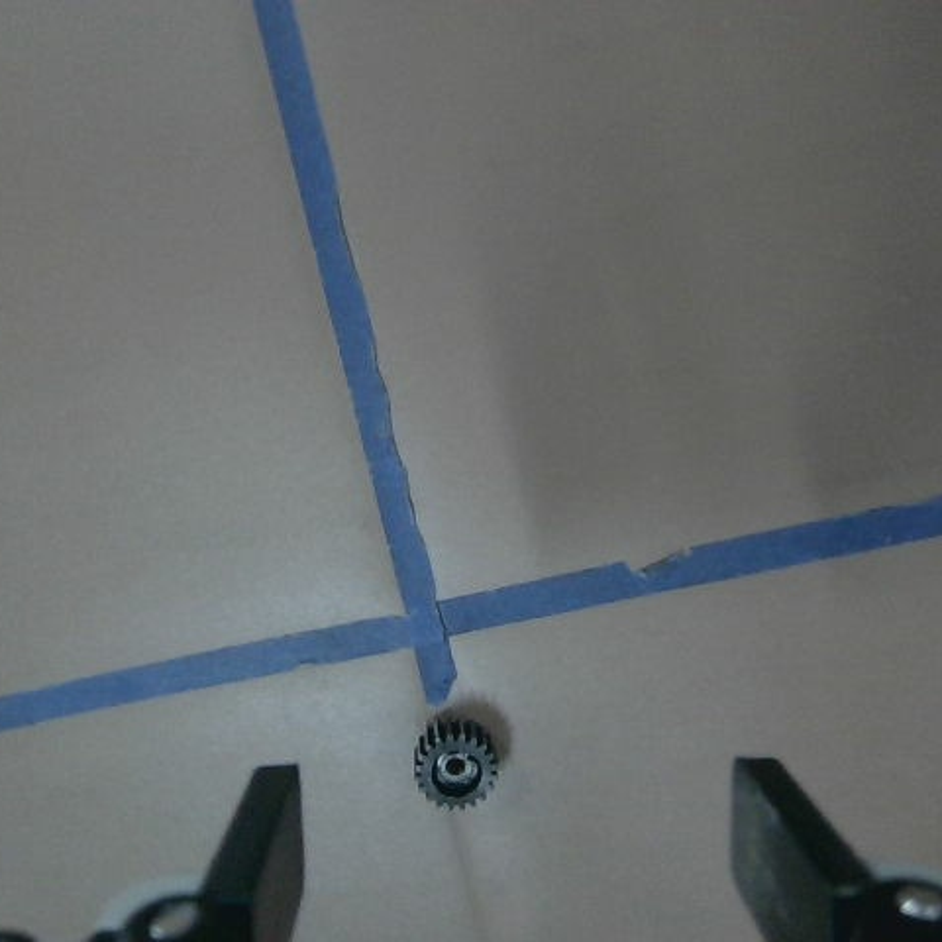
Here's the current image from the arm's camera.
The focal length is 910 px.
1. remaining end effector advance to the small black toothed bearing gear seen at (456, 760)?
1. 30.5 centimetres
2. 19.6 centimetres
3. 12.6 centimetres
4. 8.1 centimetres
4
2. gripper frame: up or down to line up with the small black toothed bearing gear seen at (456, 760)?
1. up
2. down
2
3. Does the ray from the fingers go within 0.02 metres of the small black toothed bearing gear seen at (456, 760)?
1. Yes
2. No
2
